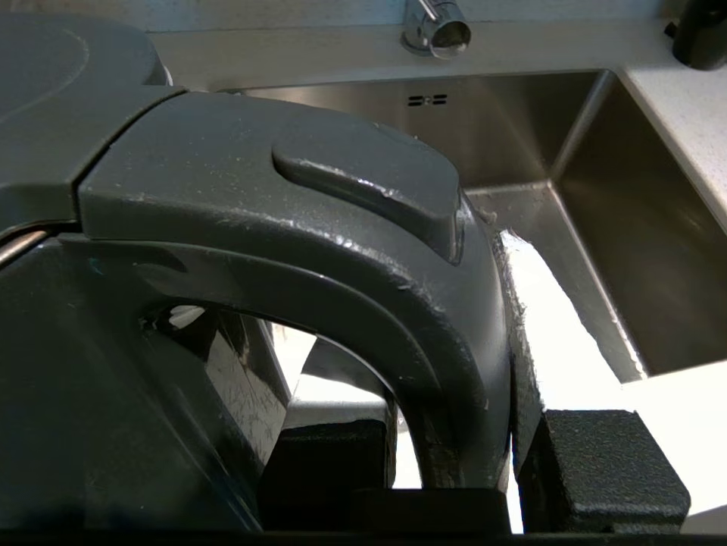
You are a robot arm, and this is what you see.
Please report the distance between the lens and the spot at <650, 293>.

58.5 cm

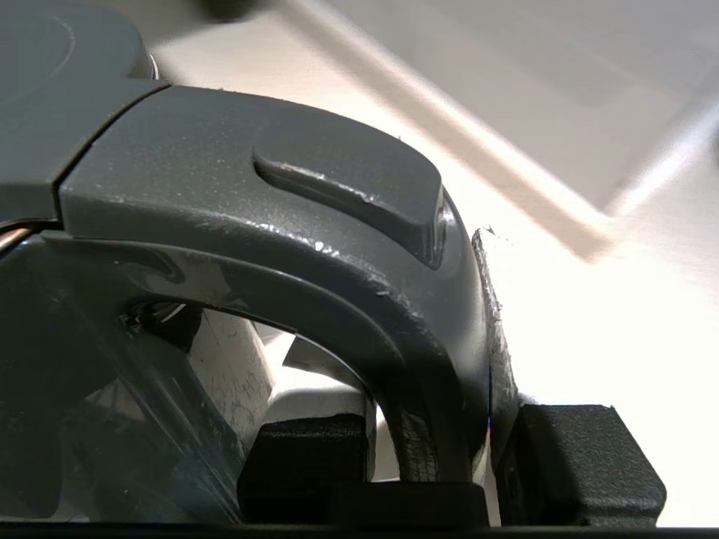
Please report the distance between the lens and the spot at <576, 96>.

51.8 cm

